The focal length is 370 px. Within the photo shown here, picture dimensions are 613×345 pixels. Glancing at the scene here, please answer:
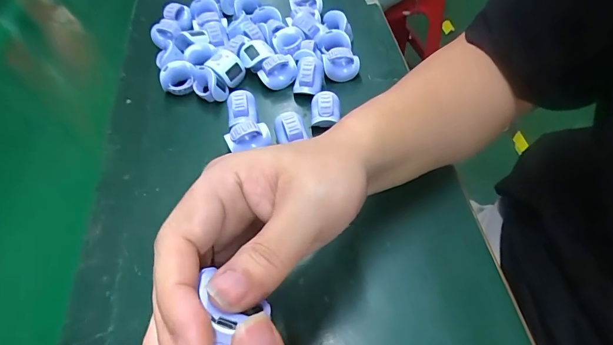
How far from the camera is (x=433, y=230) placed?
315mm

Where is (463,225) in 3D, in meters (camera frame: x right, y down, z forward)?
(0.134, 0.046, 0.319)

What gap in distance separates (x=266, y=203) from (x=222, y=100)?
0.813ft

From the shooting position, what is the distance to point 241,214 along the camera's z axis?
0.609ft

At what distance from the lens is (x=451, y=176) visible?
0.329 m

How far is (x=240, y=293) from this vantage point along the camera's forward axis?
0.153m

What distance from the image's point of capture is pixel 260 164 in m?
0.188

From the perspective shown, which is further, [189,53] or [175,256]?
[189,53]

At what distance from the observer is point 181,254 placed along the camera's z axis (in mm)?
152

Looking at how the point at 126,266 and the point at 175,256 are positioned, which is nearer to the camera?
the point at 175,256

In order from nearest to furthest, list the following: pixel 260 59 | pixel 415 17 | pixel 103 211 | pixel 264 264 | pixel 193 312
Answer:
pixel 193 312
pixel 264 264
pixel 103 211
pixel 260 59
pixel 415 17

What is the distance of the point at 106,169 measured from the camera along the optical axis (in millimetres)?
361

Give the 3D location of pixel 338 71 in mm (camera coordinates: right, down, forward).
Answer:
(36, -112, 414)

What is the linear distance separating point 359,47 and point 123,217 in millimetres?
306

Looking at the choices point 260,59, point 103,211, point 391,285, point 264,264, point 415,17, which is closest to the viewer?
point 264,264

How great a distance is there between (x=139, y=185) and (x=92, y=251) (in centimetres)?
7.0

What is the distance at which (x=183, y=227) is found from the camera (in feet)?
0.522

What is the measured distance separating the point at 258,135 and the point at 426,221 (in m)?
0.170

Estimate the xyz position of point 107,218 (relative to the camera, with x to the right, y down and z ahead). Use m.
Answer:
(-0.176, 0.041, 0.330)

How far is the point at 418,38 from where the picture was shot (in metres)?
1.128

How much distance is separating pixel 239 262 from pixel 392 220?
0.594 ft

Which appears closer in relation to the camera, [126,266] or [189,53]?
[126,266]

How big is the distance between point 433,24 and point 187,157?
38.87 inches
